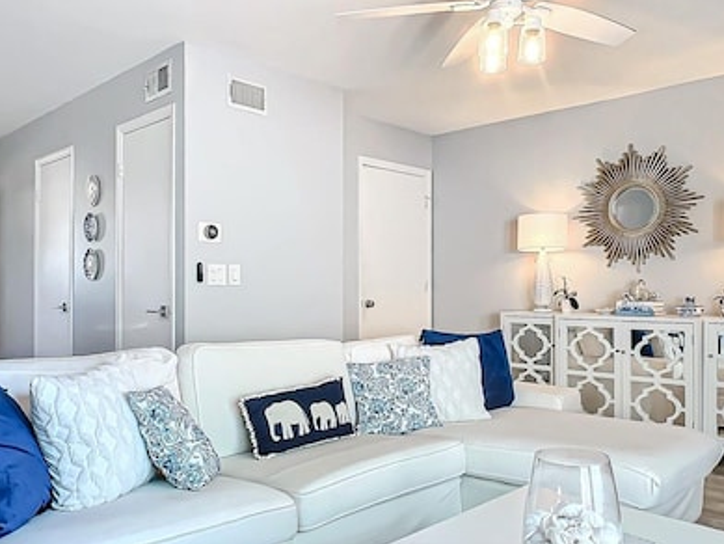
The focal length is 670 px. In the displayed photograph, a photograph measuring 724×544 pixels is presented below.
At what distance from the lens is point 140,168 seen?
4.01 metres

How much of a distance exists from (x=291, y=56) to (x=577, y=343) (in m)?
2.68

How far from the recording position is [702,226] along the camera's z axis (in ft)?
14.5

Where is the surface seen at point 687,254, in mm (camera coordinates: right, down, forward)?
(2172, -117, 4481)

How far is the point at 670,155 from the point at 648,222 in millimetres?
469

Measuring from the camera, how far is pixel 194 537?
185 centimetres

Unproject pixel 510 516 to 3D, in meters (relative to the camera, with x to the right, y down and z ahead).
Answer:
(0.42, 0.70, 1.90)

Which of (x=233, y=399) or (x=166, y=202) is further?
(x=166, y=202)

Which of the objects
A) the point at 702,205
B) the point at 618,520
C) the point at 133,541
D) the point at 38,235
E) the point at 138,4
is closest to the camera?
the point at 618,520

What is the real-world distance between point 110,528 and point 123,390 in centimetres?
58

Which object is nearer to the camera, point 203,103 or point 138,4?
point 138,4

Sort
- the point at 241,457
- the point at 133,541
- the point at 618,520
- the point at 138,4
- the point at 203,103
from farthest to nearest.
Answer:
1. the point at 203,103
2. the point at 138,4
3. the point at 241,457
4. the point at 133,541
5. the point at 618,520

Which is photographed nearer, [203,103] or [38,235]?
[203,103]

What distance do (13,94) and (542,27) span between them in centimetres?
369

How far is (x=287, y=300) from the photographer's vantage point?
4.18 meters

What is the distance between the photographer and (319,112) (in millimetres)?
4388

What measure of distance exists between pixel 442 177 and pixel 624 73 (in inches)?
76.4

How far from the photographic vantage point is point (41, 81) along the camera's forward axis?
4.28 metres

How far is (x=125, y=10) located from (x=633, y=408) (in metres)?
3.77

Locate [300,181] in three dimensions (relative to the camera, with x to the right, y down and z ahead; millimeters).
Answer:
(-394, -575, 4265)

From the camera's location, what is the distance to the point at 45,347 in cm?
519

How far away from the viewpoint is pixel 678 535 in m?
1.77

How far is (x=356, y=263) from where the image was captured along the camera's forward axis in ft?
16.9
